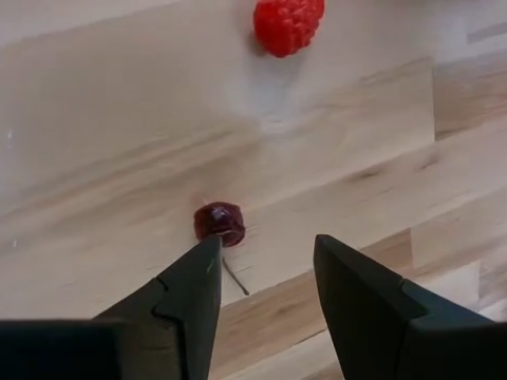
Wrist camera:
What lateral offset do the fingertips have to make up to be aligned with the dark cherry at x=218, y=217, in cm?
left 2.0
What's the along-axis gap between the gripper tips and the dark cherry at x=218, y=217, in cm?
2.9
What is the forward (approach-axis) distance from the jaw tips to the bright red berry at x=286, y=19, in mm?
38
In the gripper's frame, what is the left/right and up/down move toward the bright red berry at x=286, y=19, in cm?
right 0.5; up 7.2
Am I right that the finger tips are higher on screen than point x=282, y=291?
yes
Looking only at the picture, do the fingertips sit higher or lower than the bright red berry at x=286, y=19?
lower
